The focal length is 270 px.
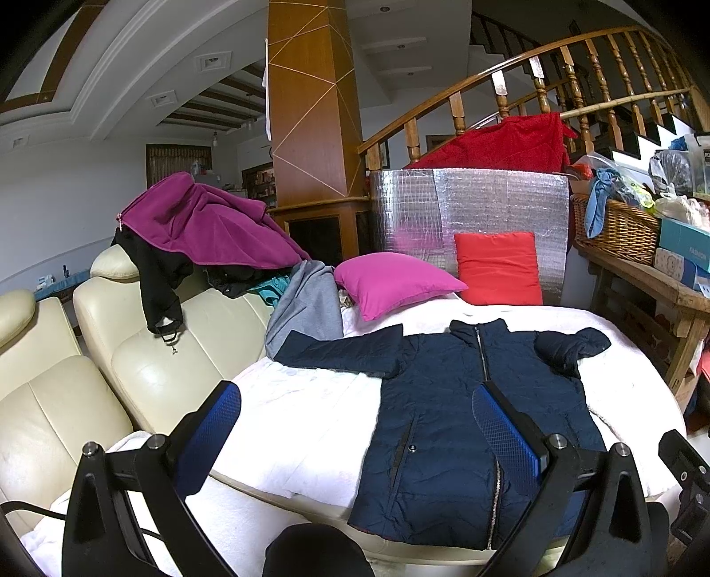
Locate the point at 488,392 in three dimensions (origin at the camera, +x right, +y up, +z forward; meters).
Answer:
(0.051, -0.034, 0.093)

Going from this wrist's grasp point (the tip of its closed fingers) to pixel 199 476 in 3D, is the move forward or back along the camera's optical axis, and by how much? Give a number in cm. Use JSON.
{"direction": "back", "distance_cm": 6.3}

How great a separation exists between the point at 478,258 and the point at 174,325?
1186 mm

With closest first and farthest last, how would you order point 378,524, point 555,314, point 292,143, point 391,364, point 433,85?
point 378,524 < point 391,364 < point 555,314 < point 292,143 < point 433,85

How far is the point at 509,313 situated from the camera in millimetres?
906

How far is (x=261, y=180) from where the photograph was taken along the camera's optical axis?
14.654ft

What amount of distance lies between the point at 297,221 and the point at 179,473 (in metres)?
1.29

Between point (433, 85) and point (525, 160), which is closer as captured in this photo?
point (525, 160)

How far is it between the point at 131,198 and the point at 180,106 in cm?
157.3

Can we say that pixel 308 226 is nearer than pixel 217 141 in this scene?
Yes

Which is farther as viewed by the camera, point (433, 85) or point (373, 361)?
point (433, 85)

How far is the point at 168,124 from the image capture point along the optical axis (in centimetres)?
283.4

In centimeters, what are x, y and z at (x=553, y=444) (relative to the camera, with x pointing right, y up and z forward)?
(6.2, -4.4, 6.1)

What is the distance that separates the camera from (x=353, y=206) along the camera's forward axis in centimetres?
117.5

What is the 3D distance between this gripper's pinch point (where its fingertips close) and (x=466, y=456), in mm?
382

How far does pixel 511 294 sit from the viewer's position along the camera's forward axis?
1.01 metres

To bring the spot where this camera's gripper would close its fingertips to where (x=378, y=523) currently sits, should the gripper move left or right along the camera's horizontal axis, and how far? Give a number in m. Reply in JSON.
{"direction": "right", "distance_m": 0.035}

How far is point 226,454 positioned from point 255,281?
1.886 ft

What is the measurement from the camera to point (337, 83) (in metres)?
0.97

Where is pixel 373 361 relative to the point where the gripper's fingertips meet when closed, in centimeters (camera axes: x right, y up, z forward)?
(4.5, -10.2, 52.5)

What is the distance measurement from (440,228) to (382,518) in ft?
4.00

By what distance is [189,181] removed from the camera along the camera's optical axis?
65.6 cm

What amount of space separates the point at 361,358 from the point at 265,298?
0.42 metres

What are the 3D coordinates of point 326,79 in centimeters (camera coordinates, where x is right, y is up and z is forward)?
(-13.5, 105.2, 95.3)

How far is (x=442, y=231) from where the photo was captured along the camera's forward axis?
1.26 metres

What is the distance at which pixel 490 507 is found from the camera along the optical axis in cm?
29.1

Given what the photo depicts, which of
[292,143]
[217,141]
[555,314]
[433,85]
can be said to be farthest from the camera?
[217,141]
